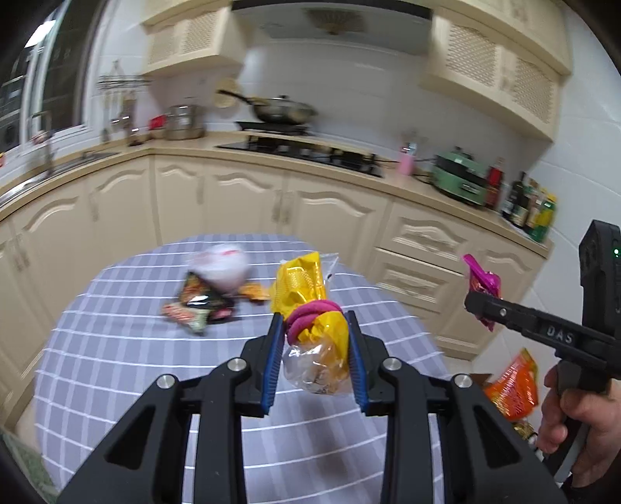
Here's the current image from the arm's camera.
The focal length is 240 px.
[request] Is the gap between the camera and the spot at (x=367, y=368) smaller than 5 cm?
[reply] nope
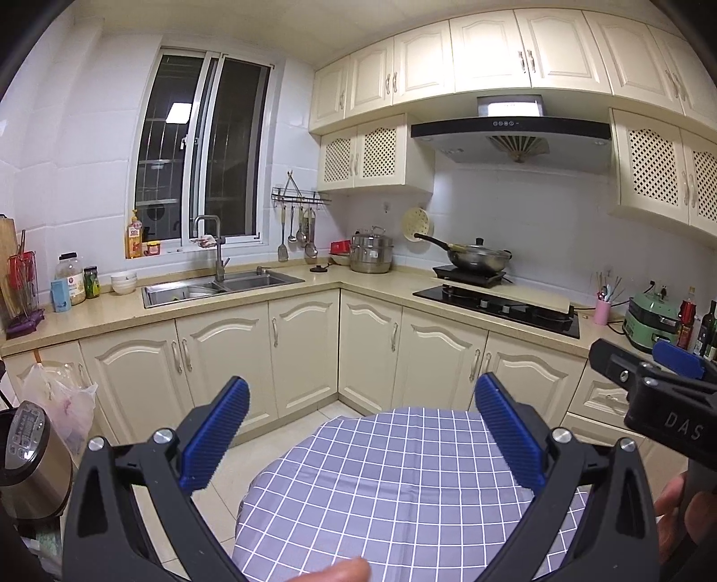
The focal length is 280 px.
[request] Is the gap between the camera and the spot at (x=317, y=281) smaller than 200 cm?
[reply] yep
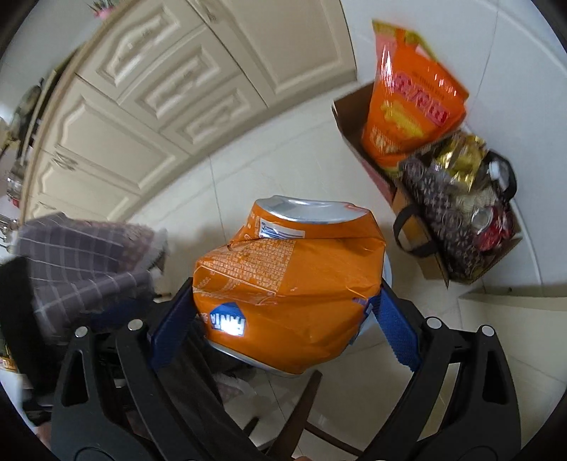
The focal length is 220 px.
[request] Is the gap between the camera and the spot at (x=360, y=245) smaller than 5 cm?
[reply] nope
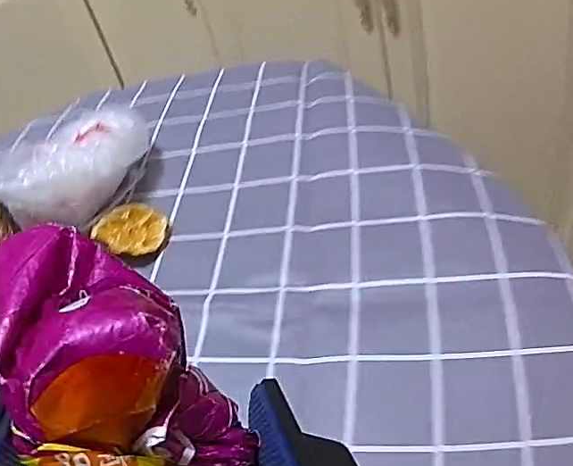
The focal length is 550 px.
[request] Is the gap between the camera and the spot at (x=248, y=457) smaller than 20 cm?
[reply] yep
